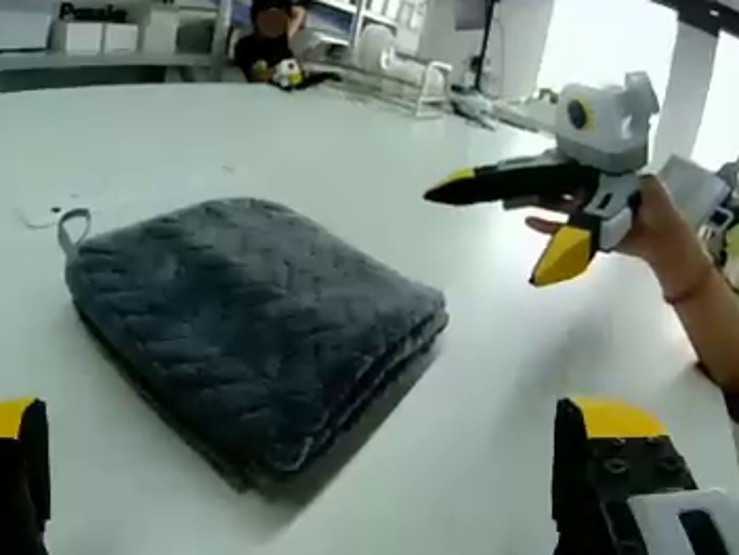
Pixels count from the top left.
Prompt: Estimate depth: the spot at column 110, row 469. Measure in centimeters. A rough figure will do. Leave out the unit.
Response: 15

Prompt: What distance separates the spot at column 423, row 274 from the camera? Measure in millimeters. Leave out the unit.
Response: 392

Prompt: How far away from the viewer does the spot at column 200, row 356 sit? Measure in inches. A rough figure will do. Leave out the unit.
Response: 7

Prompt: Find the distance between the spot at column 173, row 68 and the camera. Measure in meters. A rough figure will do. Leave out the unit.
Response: 2.52

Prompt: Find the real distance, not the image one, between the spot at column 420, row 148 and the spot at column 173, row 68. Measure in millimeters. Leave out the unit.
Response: 2431

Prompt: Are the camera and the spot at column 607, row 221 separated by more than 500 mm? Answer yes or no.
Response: No.

